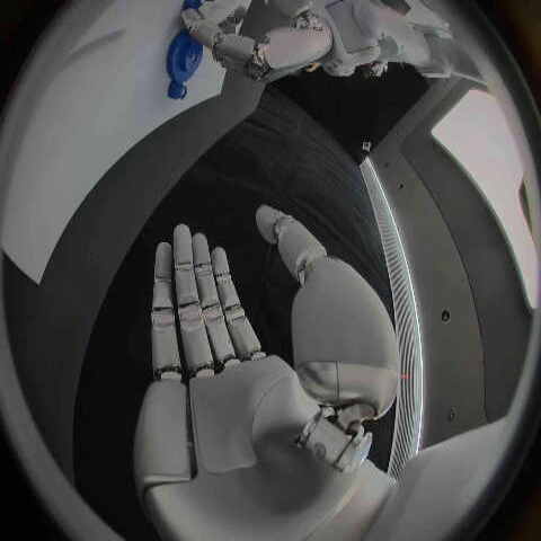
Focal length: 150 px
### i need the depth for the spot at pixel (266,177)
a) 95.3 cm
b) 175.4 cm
a

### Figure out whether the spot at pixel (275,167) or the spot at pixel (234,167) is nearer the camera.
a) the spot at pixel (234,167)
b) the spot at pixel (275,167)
a

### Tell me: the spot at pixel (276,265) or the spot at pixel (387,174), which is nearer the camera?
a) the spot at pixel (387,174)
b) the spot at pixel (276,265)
b

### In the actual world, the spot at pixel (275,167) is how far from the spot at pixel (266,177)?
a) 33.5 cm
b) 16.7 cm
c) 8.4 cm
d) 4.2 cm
b

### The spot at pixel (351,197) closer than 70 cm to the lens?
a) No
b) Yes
a

